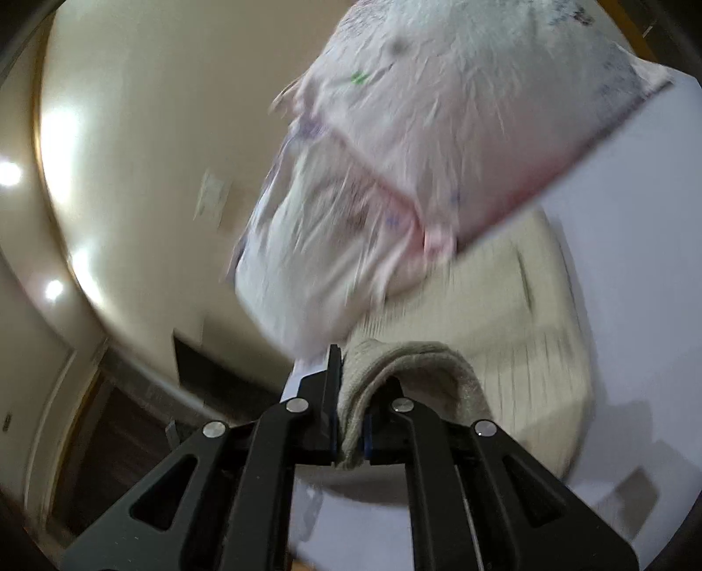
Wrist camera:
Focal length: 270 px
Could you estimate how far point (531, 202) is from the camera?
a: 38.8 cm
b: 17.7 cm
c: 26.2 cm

c

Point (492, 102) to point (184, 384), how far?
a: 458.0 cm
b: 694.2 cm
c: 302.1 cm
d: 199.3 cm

d

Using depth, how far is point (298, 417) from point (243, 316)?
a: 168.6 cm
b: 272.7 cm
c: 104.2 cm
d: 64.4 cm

c

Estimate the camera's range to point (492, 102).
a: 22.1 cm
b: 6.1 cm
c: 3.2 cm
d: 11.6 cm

a

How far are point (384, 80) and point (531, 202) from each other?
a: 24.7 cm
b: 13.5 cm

a

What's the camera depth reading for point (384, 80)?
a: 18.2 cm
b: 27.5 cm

b

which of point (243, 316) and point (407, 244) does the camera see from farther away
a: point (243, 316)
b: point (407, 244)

a

